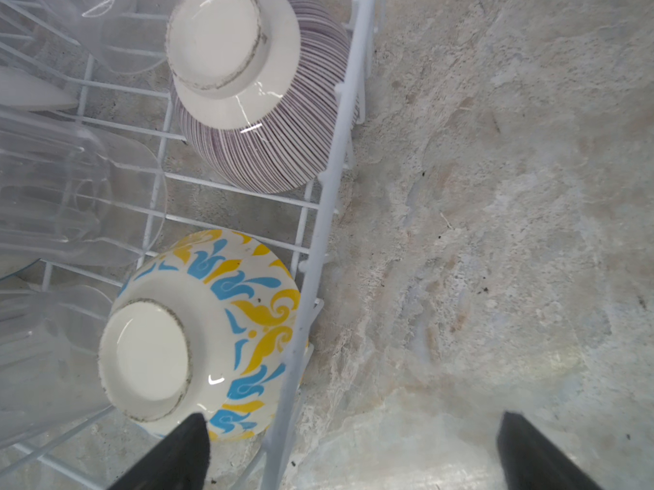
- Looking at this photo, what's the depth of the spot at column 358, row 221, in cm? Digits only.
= 21.2
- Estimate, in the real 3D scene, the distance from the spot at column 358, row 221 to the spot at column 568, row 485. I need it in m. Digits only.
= 0.165
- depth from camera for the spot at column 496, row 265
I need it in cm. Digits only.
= 18.4
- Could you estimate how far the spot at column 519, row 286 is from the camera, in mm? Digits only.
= 179
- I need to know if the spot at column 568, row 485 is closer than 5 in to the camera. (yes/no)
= Yes
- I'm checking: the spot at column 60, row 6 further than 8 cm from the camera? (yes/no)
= Yes
